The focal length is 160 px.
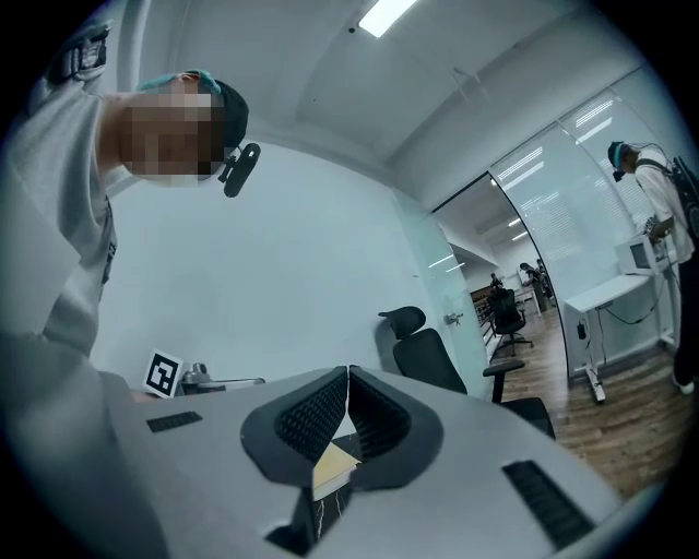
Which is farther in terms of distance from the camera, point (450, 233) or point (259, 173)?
point (450, 233)

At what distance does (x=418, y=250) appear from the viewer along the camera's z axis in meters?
1.443

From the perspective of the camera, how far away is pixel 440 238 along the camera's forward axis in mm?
1839

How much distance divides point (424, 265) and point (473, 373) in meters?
1.147

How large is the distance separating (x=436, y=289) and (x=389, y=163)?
7.057 feet

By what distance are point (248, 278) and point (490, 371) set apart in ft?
4.395

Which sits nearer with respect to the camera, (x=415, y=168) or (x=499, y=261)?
(x=415, y=168)

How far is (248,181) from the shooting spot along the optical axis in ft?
2.550

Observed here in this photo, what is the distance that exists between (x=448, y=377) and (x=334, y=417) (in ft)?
3.112

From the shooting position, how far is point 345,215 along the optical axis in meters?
1.095

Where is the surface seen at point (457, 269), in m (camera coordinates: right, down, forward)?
(1.291, -0.165, 1.752)

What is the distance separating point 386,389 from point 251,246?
30.84 inches

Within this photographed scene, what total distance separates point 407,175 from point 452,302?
1.961 meters

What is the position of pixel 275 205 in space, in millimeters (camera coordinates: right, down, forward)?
(-402, -428, 822)

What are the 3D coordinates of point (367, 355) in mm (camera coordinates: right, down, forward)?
(96, 365, 788)

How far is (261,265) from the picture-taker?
0.671 meters

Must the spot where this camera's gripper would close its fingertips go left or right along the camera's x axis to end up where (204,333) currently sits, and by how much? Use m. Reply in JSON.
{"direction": "left", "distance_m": 0.499}

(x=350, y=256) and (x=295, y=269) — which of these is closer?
(x=295, y=269)

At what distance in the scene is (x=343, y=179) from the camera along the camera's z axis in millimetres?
1276

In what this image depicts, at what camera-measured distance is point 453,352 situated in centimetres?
118.5

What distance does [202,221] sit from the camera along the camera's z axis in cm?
57.7

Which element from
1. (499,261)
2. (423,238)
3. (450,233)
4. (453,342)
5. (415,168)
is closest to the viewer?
(453,342)

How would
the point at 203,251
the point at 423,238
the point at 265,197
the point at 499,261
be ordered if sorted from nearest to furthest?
the point at 203,251 < the point at 265,197 < the point at 423,238 < the point at 499,261

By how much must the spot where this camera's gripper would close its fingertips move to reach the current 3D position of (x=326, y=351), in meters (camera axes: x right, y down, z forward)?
(-0.091, 0.244, 0.581)

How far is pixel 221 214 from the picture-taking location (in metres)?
0.637

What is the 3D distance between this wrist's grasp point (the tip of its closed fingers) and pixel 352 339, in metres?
0.707

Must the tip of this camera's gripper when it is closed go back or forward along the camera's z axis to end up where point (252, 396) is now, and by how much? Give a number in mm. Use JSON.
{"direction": "back", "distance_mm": 42}
